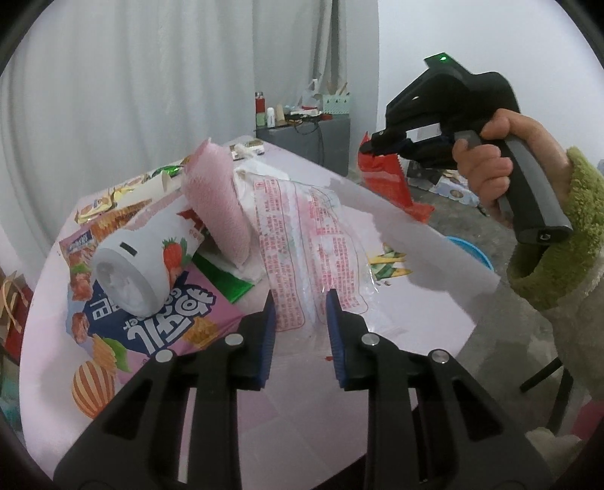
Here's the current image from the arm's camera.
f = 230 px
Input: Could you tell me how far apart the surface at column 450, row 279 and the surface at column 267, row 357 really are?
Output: Just about 228 mm.
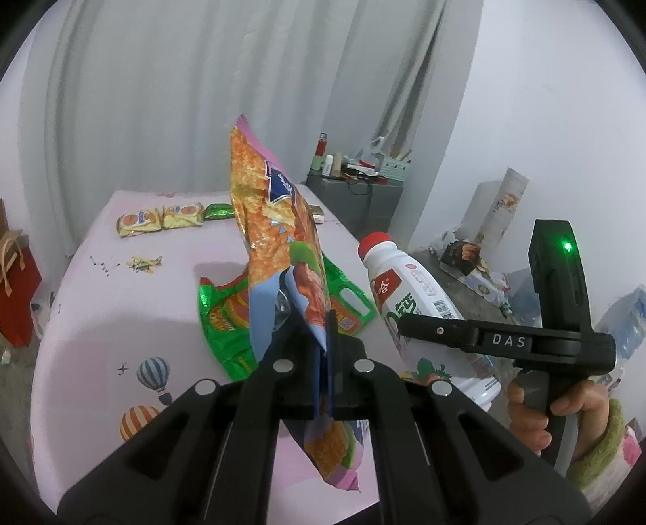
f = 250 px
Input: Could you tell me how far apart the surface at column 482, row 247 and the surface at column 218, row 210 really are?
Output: Just about 1599 mm.
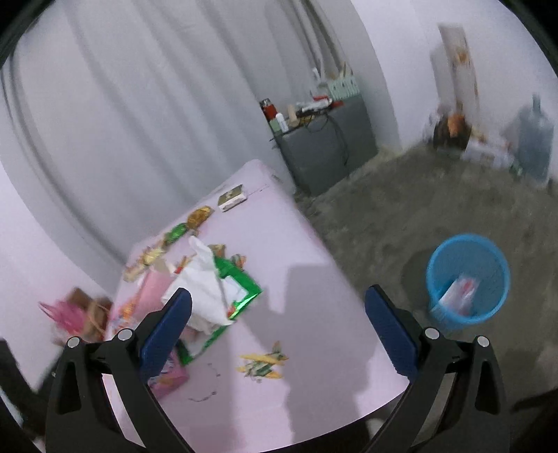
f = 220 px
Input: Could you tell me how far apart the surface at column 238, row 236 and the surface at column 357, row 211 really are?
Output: Just about 737 mm.
